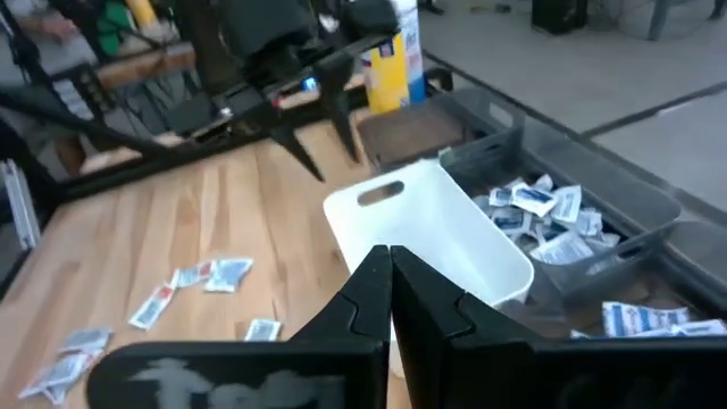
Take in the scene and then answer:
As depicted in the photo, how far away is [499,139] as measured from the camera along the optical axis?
44.6 centimetres

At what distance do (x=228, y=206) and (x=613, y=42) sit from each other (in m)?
3.302

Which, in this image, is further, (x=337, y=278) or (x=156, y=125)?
(x=156, y=125)

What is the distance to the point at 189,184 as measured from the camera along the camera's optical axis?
2.142 ft

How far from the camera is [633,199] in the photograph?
338 millimetres

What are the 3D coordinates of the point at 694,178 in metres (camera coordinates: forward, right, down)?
(1.584, 1.439, -0.102)

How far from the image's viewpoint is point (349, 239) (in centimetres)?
42.3

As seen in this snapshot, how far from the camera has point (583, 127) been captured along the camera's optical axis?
2.036m

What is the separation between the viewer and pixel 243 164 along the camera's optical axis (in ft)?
2.211

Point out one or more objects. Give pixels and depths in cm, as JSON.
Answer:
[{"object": "tub", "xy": [437, 232], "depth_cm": 43.8}]

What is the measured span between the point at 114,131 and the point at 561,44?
3.281 m

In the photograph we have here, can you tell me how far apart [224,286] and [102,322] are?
15.1 cm

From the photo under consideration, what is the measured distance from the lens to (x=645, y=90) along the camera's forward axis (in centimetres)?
220.2

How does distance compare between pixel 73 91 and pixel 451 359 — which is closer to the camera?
pixel 451 359

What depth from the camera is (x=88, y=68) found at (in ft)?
5.313

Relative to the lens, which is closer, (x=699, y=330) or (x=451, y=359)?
(x=451, y=359)

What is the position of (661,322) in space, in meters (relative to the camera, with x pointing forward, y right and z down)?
(0.278, 0.228, 0.091)

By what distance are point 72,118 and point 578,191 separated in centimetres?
76.4
